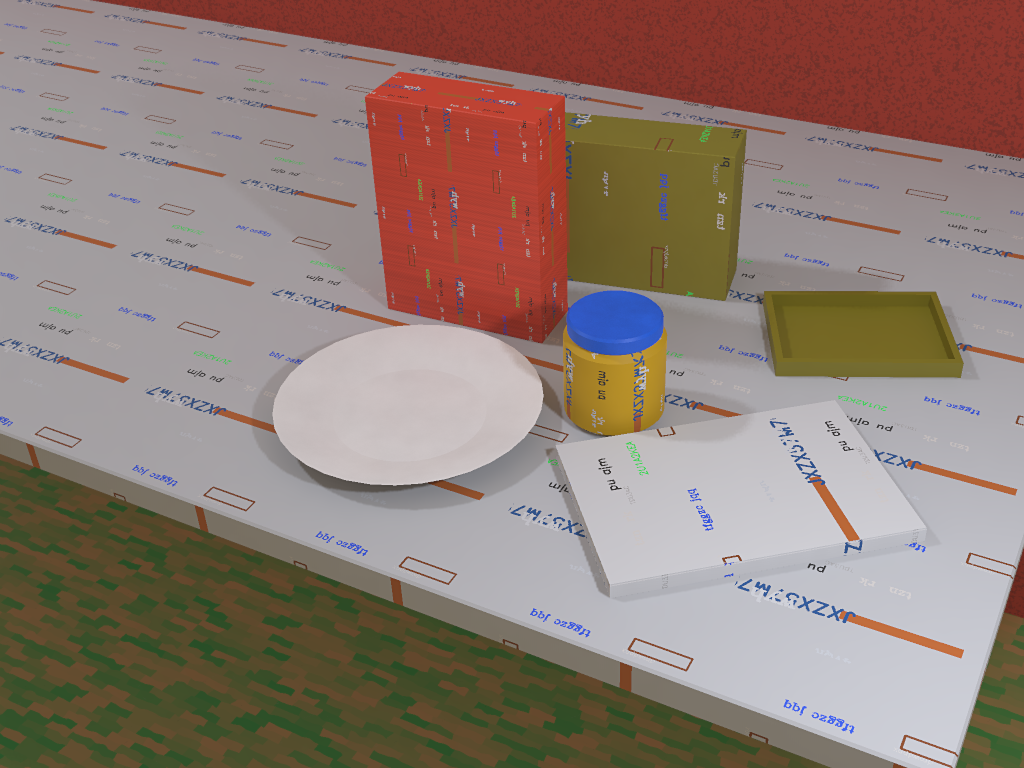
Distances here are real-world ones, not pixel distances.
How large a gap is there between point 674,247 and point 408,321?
0.261 metres

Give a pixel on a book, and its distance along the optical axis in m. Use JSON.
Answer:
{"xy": [732, 497], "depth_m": 0.969}

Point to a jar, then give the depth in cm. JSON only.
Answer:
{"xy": [614, 363], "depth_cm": 100.7}

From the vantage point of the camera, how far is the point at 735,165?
1.141 m

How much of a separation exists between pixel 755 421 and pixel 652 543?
173 mm

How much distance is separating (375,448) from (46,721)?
3.009 ft

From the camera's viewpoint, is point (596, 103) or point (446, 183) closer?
point (446, 183)

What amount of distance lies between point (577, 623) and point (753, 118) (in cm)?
87.0

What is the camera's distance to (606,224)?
3.978 ft

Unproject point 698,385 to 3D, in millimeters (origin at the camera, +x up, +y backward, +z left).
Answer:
(-1, -1110, -163)

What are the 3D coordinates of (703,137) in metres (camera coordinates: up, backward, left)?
(0.226, -1.168, -0.176)

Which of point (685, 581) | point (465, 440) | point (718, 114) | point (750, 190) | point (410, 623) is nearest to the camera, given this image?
point (685, 581)

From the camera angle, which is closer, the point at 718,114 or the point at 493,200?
the point at 493,200

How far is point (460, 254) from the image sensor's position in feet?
3.792

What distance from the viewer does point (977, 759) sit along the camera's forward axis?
5.233 feet

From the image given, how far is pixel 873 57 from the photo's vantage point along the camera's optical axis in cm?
146.4

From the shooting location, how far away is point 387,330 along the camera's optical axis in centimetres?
116.5

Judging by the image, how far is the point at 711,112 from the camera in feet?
5.177

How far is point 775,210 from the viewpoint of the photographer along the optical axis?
136.5 centimetres
